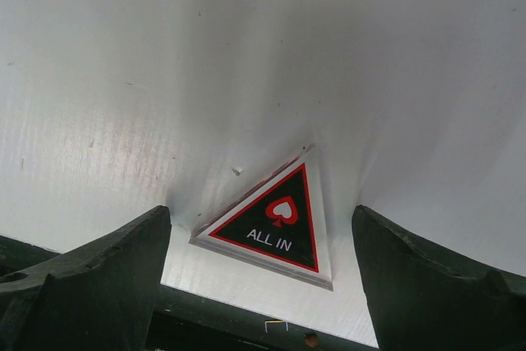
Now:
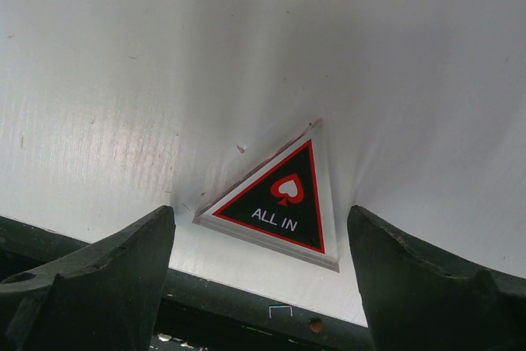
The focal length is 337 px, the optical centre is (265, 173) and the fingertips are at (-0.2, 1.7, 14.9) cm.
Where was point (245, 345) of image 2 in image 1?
out of view
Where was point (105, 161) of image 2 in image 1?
[103, 183]
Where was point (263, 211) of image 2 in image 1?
[258, 231]
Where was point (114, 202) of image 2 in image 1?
[112, 222]
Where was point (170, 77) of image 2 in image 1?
[166, 102]
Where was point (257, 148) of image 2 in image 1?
[252, 171]
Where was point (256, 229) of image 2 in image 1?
[251, 249]
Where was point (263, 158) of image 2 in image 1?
[258, 180]
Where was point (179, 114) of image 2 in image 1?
[175, 138]
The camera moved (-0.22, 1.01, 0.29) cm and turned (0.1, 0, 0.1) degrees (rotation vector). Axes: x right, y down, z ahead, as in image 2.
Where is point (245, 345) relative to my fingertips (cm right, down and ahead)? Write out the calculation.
Match in image 1: out of view, so can't triangulate
Estimated depth ≈ 18.1 cm
Right of the camera = (x − centre x) × depth / focal length = (245 − 265) × 18.1 / 337 = -1.1 cm
Down from the camera = (y − centre y) × depth / focal length = (345 − 173) × 18.1 / 337 = 9.2 cm
Offset = (right, down, depth) − fingertips = (-1.1, 9.2, 18.1) − (-0.2, 1.7, 14.9) = (-0.9, 7.5, 3.2) cm
If I closed now, would that point be between the fingertips? no
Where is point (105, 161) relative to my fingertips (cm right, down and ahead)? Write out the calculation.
Match in image 1: (103, 183)
Lens distortion: small
With the camera's turn undone = (103, 183) rotated by (-0.1, 0, -0.1) degrees = (103, 184)
Parallax in y = 184 − 161 = 23 px
Pixels from centre = 184 − 173 = 11 px
Depth = (focal length × move down − pixels from centre × move ahead) / parallax = (337 × 1.01 − 11 × 0.29) / 23 = (340.37 − 3.19) / 23 = 337.18 / 23 = 14.7 cm
Right of the camera = (x − centre x) × depth / focal length = (105 − 265) × 14.7 / 337 = -7.0 cm
Down from the camera = (y − centre y) × depth / focal length = (161 − 173) × 14.7 / 337 = -0.5 cm
Offset = (right, down, depth) − fingertips = (-7.0, -0.5, 14.7) − (-0.2, 1.7, 14.9) = (-6.8, -2.2, -0.2) cm
If I closed now, would that point be between the fingertips? no
